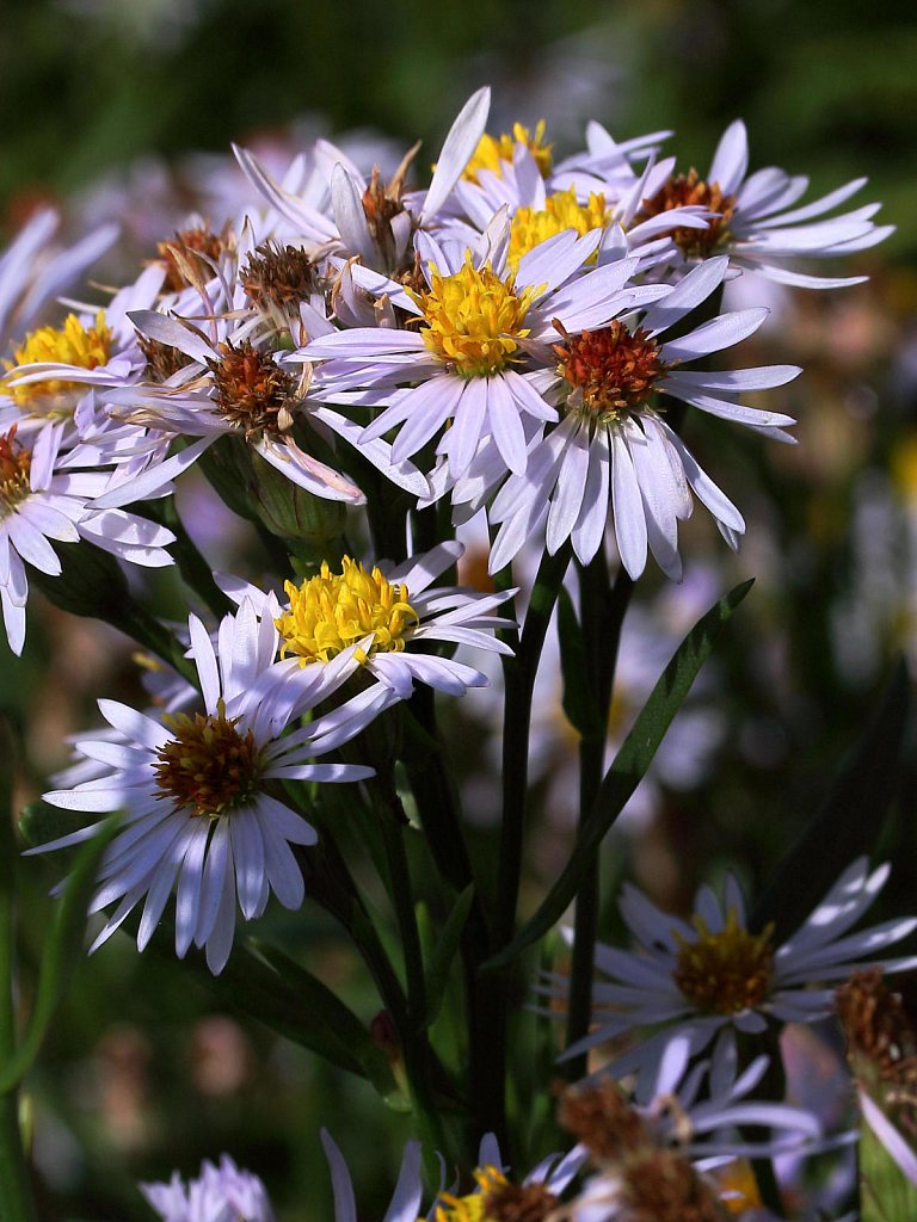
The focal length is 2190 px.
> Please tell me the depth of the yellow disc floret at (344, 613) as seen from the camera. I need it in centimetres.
About 15.2 centimetres.
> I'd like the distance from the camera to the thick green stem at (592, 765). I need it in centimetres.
About 17.1 centimetres.
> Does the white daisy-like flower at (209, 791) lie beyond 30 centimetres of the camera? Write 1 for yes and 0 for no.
0
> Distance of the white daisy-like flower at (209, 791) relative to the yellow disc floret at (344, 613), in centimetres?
About 1.5 centimetres.
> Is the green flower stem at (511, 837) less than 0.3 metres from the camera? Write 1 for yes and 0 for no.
1
